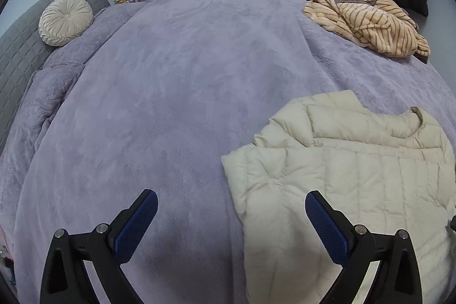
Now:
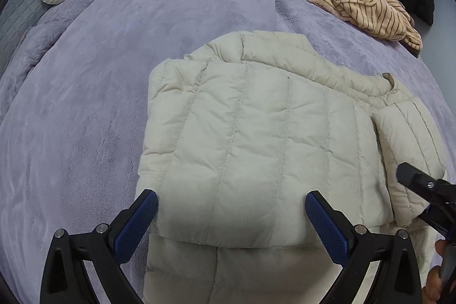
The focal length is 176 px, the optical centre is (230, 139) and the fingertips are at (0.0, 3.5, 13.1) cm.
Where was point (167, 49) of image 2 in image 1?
[225, 121]
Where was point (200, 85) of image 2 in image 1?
[284, 177]
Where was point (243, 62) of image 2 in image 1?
[316, 142]
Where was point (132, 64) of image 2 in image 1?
[190, 143]
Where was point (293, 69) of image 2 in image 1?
[354, 137]
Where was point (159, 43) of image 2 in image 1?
[213, 114]
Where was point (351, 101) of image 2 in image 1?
[396, 154]
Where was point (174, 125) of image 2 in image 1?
[273, 223]
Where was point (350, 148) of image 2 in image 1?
[399, 201]
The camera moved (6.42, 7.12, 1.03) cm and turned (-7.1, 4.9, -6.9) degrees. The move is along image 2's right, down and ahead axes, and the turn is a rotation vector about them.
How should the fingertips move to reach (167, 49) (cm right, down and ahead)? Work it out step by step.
Same point in image 1: (225, 121)
Lens distortion: too large to triangulate
Depth by eye: about 20.5 cm
Right of the camera: about -8.4 cm
Down from the camera: about -12.1 cm
From the fingertips = (right, down, depth) - fingertips = (-8.4, -12.1, 20.5) - (0.0, 3.5, 13.1) = (-8.4, -15.6, 7.4) cm
Between the fingers? no
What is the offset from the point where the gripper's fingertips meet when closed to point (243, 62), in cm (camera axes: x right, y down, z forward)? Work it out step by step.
Same point in image 1: (316, 142)
Lens distortion: too large to triangulate
Depth by eye: about 17.4 cm
Right of the camera: about 1.4 cm
Down from the camera: about -8.1 cm
From the fingertips = (right, down, depth) - fingertips = (1.4, -8.1, 17.4) - (0.0, 3.5, 13.1) = (1.4, -11.6, 4.3) cm
Between the fingers? no
